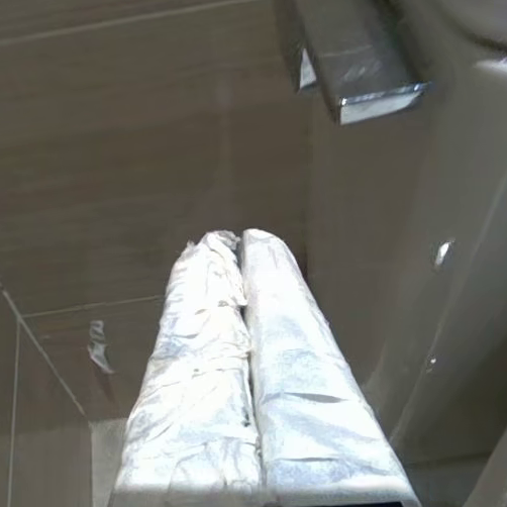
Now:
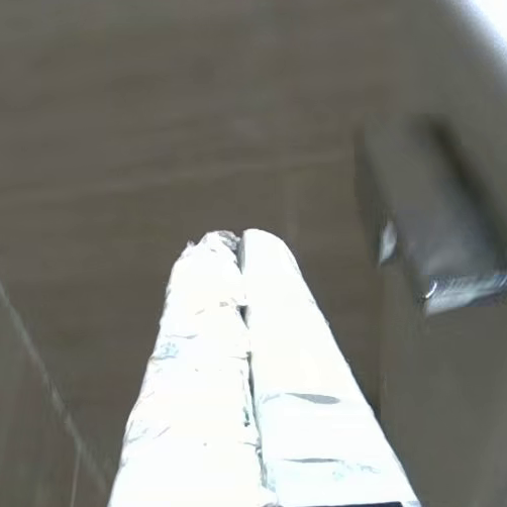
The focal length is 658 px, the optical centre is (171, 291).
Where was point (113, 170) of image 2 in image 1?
[29, 21]
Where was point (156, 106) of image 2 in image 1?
out of view
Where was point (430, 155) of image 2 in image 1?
out of view
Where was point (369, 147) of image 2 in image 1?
out of view
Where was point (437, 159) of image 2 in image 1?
out of view
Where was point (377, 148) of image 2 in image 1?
out of view
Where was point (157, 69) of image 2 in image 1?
out of view
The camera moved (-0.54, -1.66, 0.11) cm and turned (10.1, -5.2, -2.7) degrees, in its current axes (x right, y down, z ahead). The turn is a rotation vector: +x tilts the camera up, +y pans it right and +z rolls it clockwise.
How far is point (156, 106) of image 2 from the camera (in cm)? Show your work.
Same point in image 1: out of view, so can't triangulate
Estimated depth ~ 40.6 cm
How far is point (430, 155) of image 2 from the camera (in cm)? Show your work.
Same point in image 1: out of view, so can't triangulate
Estimated depth ~ 21.6 cm
